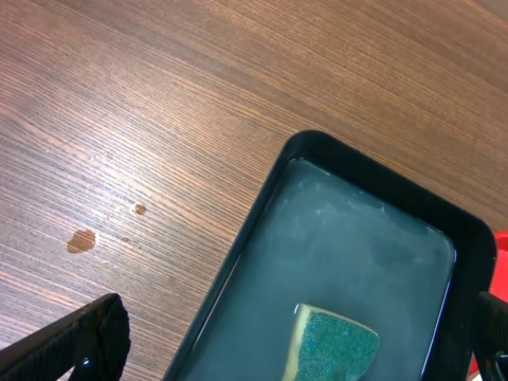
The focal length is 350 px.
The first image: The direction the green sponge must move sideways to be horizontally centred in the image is left.
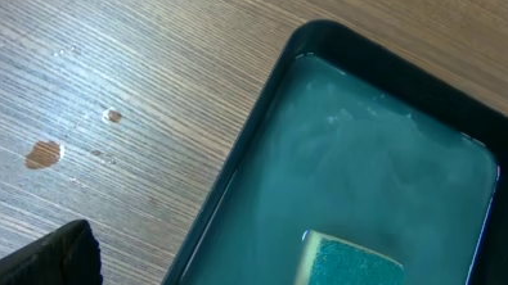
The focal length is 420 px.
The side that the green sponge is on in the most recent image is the right.
